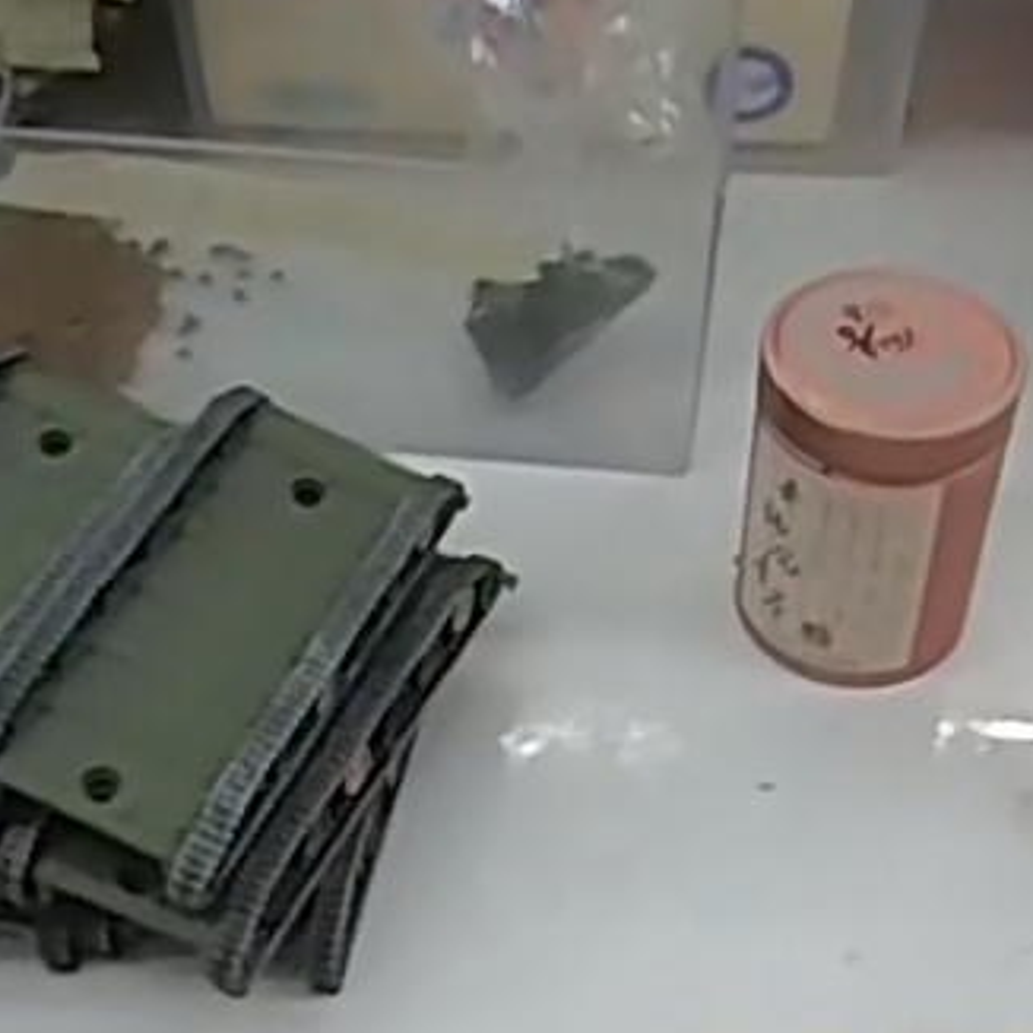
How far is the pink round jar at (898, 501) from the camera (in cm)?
35.0
